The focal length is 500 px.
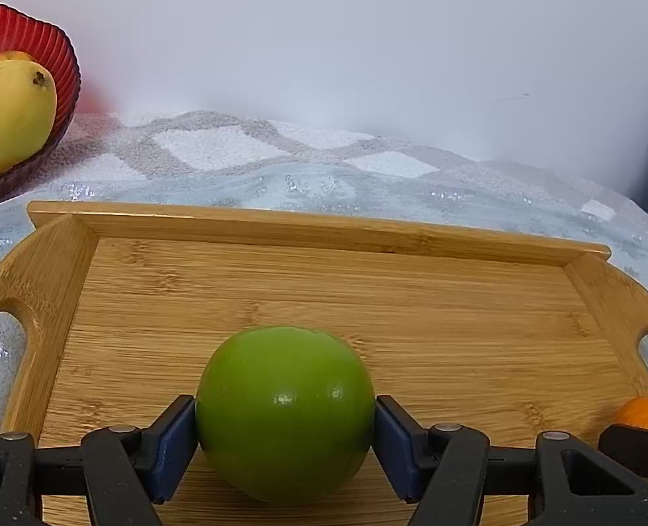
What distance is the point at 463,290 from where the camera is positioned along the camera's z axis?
0.276 meters

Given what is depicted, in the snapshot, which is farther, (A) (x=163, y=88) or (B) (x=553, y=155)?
(B) (x=553, y=155)

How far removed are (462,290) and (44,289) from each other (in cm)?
22.1

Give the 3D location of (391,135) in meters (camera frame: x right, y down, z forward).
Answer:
(0.076, -0.142, 0.539)

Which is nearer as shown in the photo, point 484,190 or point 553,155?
point 484,190

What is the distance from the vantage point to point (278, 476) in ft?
0.406

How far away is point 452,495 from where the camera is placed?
0.244ft

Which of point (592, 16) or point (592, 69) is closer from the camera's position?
point (592, 16)

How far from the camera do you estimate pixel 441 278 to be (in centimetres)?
28.1

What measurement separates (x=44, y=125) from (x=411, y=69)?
366 mm

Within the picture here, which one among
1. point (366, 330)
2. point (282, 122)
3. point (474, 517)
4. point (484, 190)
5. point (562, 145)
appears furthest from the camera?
point (562, 145)

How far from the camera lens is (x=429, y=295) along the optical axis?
26.7 centimetres

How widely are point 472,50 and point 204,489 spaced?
49.6 cm

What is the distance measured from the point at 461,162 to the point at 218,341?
378 millimetres

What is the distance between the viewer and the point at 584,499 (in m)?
0.066

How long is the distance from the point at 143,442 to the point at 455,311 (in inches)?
7.73

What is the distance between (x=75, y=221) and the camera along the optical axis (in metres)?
0.241

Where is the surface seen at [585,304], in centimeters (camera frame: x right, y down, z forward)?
(17.2, 2.5, 29.1)

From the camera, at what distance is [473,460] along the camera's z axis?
87 mm

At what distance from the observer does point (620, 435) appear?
170mm

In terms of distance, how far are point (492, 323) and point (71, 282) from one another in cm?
22.0

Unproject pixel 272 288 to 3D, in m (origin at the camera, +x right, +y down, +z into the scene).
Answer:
(-0.026, 0.013, 0.249)

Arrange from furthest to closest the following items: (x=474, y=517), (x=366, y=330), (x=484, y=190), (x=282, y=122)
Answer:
1. (x=282, y=122)
2. (x=484, y=190)
3. (x=366, y=330)
4. (x=474, y=517)
